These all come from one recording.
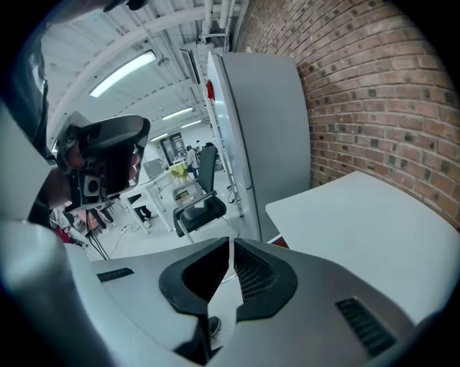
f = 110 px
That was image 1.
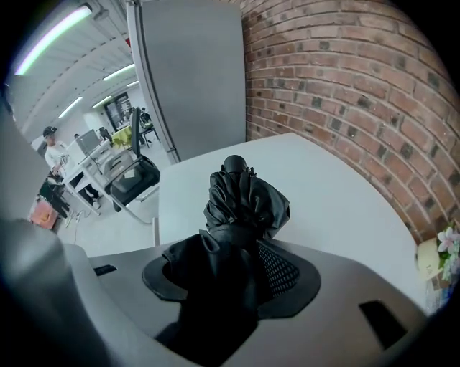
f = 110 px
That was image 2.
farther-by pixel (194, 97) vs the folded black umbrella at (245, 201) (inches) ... 13.5
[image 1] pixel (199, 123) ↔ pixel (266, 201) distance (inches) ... 154.4
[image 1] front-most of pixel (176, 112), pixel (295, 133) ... pixel (295, 133)
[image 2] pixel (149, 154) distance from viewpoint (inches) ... 82.3
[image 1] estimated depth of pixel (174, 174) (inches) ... 124.9
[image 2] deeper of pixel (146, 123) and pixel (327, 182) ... pixel (146, 123)
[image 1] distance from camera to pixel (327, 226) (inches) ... 9.2
